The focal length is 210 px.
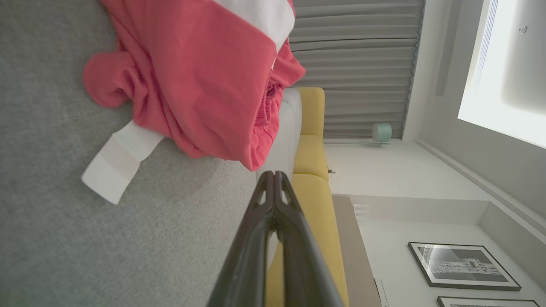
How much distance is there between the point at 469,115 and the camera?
208.2 centimetres

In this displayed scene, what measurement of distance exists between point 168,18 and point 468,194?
8.740ft

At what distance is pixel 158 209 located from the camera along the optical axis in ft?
0.54

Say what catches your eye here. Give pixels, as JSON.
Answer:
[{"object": "garment", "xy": [200, 72]}]

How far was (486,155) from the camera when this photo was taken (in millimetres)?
2035

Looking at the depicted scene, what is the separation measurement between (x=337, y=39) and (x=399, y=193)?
2.09m

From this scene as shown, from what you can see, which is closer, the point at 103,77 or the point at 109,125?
the point at 103,77

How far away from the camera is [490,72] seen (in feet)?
6.02

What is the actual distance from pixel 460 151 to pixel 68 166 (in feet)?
10.55

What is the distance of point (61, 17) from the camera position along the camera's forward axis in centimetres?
9.2

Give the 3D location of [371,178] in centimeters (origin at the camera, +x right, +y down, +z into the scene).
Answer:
(103.7, 16.9, 218.7)

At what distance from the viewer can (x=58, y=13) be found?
0.09m

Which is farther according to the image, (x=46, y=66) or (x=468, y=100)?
(x=468, y=100)

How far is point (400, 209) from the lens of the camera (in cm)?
198.3

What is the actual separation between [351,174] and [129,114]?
2336 mm

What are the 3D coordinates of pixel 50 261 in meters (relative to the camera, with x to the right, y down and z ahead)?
(-0.114, 0.050, 0.099)

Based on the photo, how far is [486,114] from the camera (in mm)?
1899

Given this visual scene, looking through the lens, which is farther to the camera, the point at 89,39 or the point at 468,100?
the point at 468,100
